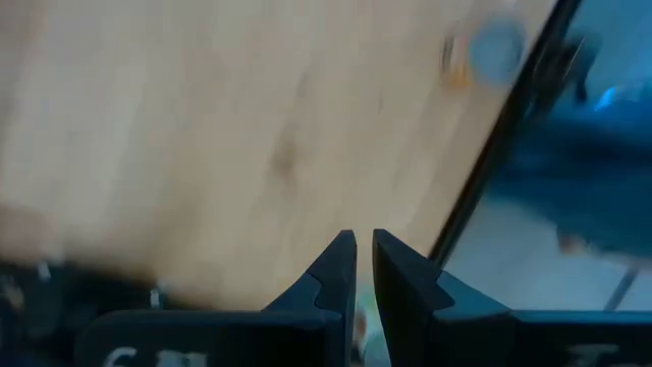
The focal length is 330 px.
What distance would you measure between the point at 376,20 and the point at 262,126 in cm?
16.8

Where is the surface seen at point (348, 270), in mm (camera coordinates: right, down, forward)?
(5, 19, 75)

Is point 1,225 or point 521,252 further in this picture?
point 521,252

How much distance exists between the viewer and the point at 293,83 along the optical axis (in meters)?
0.35

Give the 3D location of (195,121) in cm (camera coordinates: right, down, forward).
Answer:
(-14.0, -6.8, 34.4)

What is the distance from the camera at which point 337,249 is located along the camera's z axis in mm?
89

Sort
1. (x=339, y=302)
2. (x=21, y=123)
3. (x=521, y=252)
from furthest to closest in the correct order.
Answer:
1. (x=521, y=252)
2. (x=21, y=123)
3. (x=339, y=302)

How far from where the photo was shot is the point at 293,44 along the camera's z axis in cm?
34.3

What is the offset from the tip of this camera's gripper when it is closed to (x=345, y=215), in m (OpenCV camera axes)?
(0.011, 0.017, 0.296)

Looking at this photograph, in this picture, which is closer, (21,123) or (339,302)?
(339,302)

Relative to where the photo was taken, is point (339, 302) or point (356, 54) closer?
point (339, 302)

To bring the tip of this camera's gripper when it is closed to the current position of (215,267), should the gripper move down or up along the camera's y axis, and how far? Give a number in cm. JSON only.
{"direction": "down", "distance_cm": 7.7}

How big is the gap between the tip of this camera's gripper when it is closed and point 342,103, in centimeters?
28.2

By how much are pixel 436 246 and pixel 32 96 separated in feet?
1.57

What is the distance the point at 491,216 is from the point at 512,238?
0.16 m

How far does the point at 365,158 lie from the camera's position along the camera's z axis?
15.41 inches

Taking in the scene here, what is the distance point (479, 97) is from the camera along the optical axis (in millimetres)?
401

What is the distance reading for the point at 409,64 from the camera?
0.37 m

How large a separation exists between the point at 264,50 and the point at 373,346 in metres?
0.34

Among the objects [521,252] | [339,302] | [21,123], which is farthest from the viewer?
[521,252]

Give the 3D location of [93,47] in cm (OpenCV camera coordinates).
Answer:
(-22.3, -13.1, 30.8)

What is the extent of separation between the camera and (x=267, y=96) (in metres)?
0.35

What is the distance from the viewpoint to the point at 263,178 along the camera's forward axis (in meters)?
0.37

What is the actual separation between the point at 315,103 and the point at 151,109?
0.17m

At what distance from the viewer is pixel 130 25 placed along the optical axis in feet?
1.02

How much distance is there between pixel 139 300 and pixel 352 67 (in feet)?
1.15

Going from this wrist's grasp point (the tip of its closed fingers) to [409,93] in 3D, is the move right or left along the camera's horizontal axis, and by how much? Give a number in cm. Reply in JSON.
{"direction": "right", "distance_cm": 8.3}
